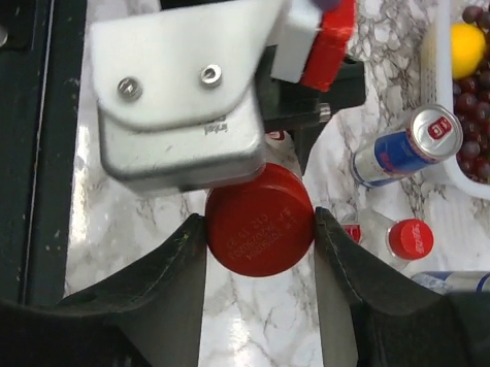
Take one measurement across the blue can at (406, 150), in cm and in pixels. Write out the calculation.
Actual span ~ 4.7 cm
Edge pixels: (395, 128), (417, 171)
Apparent span = sqrt((417 - 395)**2 + (171 - 128)**2) = 48 px
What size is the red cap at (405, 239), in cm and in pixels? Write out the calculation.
Actual span ~ 3.3 cm
Edge pixels: (388, 239), (433, 239)
Apparent span = 433 - 388 = 45 px
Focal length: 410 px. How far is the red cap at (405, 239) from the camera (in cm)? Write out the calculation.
Depth = focal length * actual span / apparent span = 410 * 3.3 / 45 = 30.1 cm
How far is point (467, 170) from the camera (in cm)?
44.1
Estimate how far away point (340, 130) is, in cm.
48.2
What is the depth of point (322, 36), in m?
0.084
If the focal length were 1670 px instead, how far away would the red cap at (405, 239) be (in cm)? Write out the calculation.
Depth = focal length * actual span / apparent span = 1670 * 3.3 / 45 = 122.5 cm
